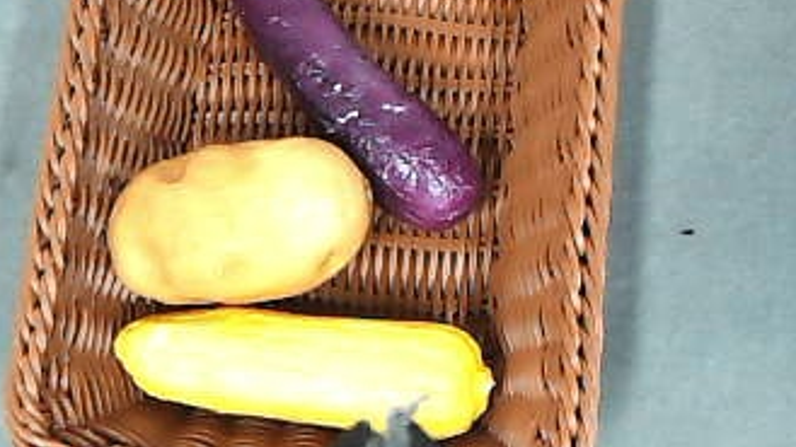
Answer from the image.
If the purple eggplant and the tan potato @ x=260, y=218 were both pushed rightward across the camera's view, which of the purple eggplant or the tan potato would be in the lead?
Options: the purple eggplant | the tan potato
the purple eggplant
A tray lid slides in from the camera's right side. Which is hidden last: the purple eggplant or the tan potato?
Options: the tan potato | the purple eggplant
the tan potato
